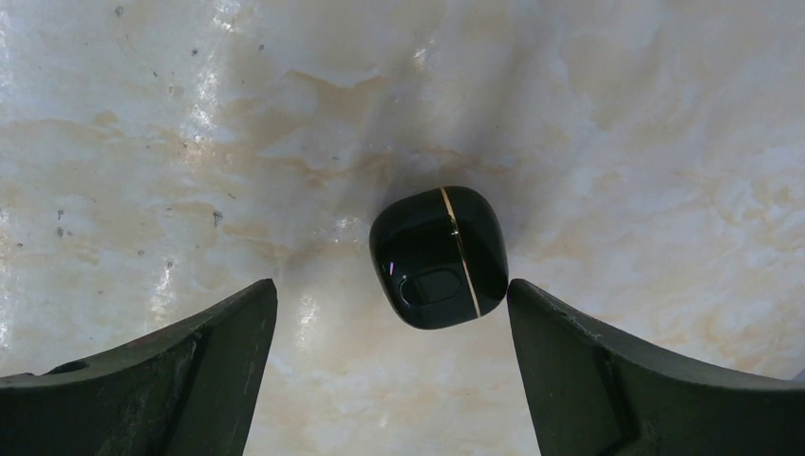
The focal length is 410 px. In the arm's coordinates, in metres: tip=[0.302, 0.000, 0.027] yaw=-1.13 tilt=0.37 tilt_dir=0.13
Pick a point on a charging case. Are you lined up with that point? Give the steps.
Charging case: pixel (439, 257)
Where the gripper would land: (391, 287)
Offset right in the picture ≈ 0.015 m
Offset up in the picture ≈ 0.018 m
Picture right, in the arm's axes = (cos(yaw), sin(yaw)) = (cos(-1.13), sin(-1.13)) = (0.427, -0.904)
Picture up, in the arm's axes = (-sin(yaw), cos(yaw)) = (0.904, 0.427)
Move = offset right · picture right + offset up · picture up = 0.015 · (0.427, -0.904) + 0.018 · (0.904, 0.427) = (0.023, -0.006) m
Target = tip + move = (0.302, 0.000) + (0.023, -0.006) = (0.325, -0.006) m
Length of the move = √(0.023² + (-0.006)²) = 0.024 m
Lined up (within 0.02 m)? 0.024 ≥ 0.02, so no
